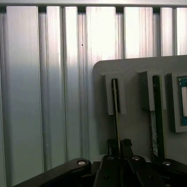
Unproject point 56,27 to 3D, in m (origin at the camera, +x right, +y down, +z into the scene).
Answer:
(-0.037, -0.068, 0.182)

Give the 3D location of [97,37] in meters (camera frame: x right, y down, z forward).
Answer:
(0.004, -0.058, 0.181)

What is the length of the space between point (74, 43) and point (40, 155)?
0.395 ft

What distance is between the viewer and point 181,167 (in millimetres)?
92

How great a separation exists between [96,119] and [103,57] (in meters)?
0.065

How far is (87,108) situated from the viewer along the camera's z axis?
183mm

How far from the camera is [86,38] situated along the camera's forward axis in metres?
0.182

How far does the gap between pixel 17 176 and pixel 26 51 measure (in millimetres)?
128

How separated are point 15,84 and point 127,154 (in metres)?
0.131

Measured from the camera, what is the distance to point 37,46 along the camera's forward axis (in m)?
0.182

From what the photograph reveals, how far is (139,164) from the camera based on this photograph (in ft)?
0.319

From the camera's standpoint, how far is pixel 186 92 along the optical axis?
163 millimetres

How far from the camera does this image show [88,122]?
0.184 metres

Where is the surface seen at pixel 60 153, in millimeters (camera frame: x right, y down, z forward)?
(-34, 62, 185)

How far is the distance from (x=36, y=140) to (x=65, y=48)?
0.099 metres

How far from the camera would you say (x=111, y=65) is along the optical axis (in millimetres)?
177

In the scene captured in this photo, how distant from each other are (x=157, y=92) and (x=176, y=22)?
0.287 ft

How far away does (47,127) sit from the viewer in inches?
7.25
